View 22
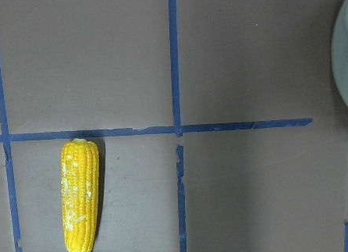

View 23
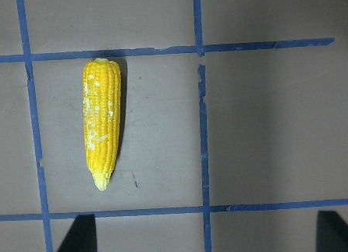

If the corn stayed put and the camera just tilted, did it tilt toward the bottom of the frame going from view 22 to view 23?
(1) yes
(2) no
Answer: (1) yes
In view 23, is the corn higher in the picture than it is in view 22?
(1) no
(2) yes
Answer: (2) yes
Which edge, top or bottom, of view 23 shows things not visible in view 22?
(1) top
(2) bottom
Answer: (2) bottom
